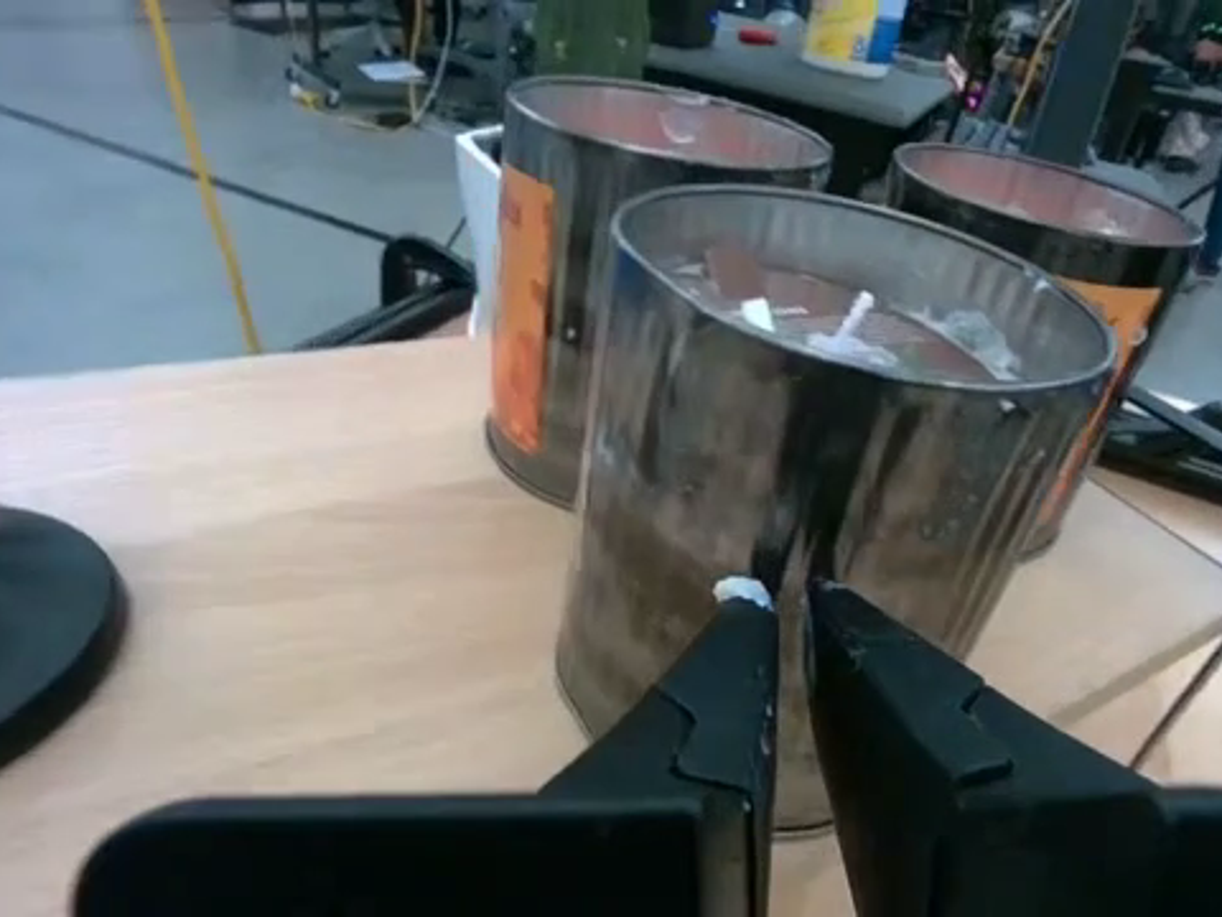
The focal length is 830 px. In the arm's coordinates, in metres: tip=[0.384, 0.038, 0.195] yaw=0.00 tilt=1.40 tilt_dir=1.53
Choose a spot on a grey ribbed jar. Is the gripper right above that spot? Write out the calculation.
Grey ribbed jar: pixel (815, 447)
Spot straight below the gripper: (782, 610)
Offset right in the picture ≈ -0.002 m
Offset up in the picture ≈ 0.001 m
Picture right, in the arm's axes = (cos(yaw), sin(yaw)) = (cos(0.00), sin(0.00)) = (1.000, 0.000)
Picture up, in the arm's axes = (-sin(yaw), cos(yaw)) = (0.000, 1.000)
Move = offset right × picture right + offset up × picture up = -0.002 × (1.000, 0.000) + 0.001 × (0.000, 1.000) = (-0.002, 0.001) m
Goal = tip + move = (0.384, 0.038) + (-0.002, 0.001) = (0.382, 0.039) m
Distance to move = √((-0.002)² + 0.001²) = 0.002 m
Lined up (within 0.02 m)? 0.002 < 0.02, so yes
